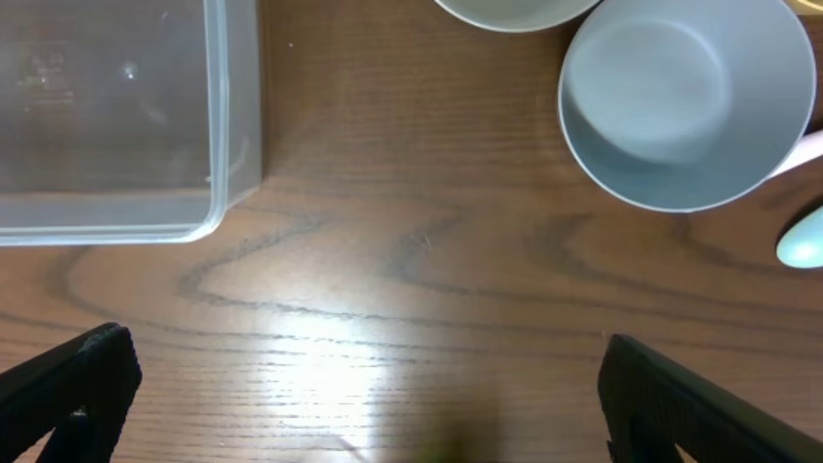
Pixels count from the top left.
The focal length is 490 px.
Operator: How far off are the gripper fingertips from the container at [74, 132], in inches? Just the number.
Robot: 11.9
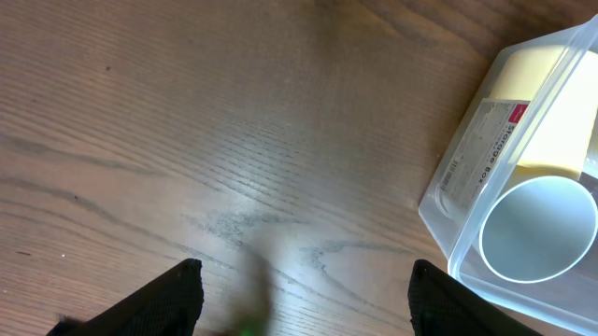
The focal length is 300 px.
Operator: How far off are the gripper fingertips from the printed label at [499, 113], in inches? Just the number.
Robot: 7.6
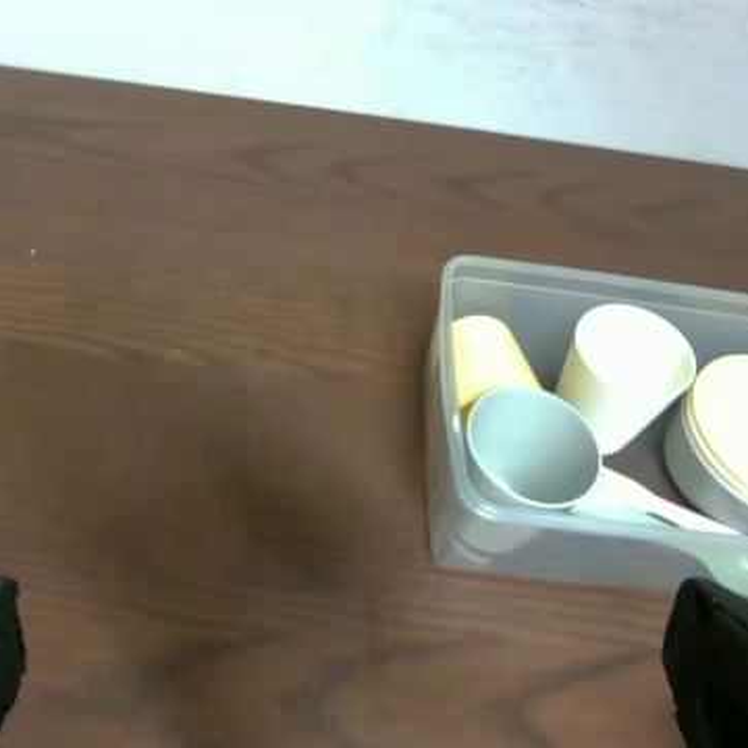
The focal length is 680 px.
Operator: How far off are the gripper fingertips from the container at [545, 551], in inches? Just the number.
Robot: 11.6
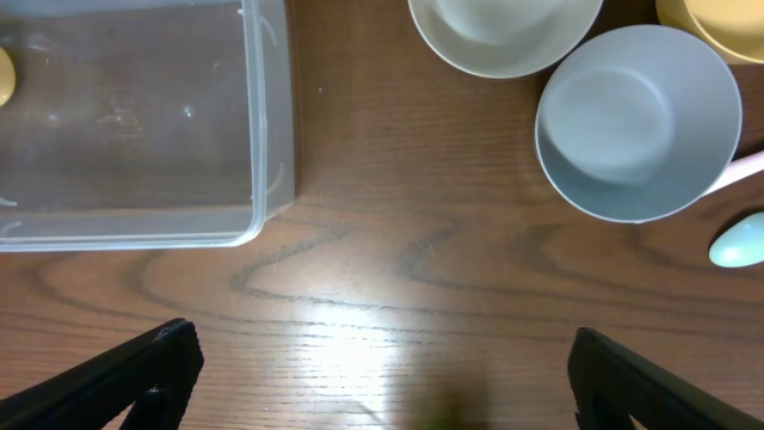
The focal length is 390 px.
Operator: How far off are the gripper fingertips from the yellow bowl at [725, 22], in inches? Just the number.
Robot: 13.2
